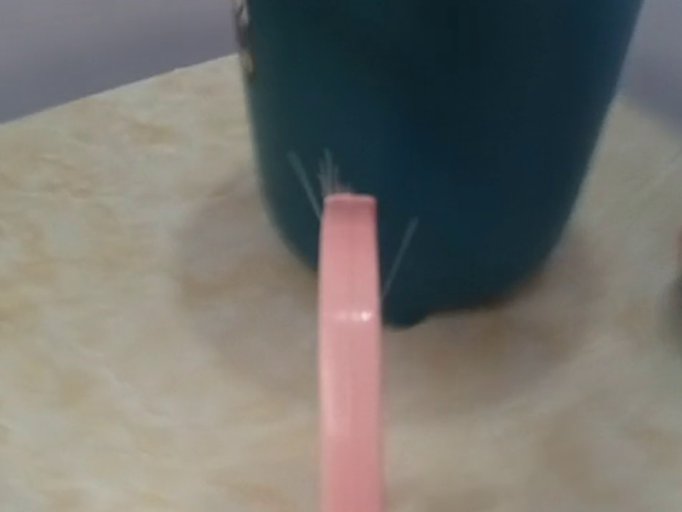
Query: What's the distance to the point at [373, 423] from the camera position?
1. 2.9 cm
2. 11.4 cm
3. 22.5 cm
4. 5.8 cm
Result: 2. 11.4 cm
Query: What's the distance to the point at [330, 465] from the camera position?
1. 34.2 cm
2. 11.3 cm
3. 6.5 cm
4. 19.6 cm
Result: 2. 11.3 cm
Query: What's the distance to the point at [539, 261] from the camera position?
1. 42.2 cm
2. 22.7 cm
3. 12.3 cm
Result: 1. 42.2 cm
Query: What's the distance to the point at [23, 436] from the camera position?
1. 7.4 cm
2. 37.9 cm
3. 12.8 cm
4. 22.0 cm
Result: 2. 37.9 cm
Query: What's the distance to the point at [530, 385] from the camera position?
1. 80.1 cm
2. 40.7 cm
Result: 2. 40.7 cm
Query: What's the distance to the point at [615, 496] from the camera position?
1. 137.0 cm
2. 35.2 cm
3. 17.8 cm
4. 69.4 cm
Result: 2. 35.2 cm
